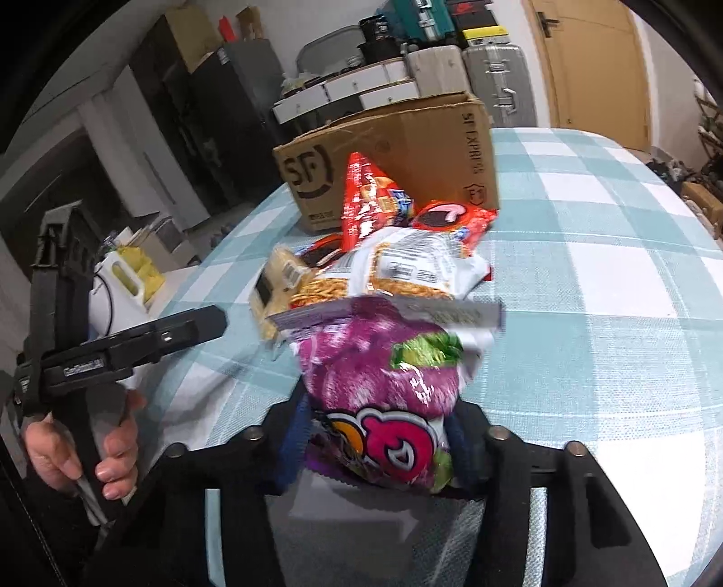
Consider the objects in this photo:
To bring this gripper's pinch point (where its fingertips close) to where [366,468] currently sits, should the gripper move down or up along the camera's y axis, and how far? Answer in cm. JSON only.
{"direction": "down", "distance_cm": 1.8}

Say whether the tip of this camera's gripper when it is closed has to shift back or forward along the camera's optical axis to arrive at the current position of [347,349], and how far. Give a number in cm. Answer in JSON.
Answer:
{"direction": "back", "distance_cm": 3.2}

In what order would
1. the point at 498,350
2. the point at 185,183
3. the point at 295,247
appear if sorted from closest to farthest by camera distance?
1. the point at 498,350
2. the point at 295,247
3. the point at 185,183

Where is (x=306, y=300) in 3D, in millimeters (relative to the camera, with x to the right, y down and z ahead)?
(-31, -6, 126)

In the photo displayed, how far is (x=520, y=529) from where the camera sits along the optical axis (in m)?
0.039

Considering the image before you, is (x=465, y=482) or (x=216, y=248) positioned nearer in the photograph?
(x=465, y=482)

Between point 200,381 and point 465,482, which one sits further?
point 200,381

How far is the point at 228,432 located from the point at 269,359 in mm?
62

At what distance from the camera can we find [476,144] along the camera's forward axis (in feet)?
0.558

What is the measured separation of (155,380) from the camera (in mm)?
224

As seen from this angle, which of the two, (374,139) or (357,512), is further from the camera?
(374,139)

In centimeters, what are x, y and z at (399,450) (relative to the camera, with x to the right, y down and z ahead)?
(0.8, 4.4, 8.1)

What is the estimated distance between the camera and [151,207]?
233.3 cm

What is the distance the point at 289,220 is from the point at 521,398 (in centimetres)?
35.6

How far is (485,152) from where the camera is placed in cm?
17.3

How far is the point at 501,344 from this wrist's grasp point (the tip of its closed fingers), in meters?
0.071

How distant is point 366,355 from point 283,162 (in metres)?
0.227

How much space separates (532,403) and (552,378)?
0.018 m

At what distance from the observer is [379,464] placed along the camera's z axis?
83mm

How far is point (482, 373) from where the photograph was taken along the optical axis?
0.429ft

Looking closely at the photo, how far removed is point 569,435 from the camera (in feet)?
0.304

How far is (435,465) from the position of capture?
8.1 centimetres

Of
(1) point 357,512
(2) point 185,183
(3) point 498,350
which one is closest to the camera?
(1) point 357,512

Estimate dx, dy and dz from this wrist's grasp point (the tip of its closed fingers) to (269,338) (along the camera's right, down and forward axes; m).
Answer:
(-0.074, -0.018, 0.054)

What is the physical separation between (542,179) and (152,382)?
481 mm

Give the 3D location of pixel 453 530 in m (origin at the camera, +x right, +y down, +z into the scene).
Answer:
(0.033, 0.090, 0.085)

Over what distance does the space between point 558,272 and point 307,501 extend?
0.202 meters
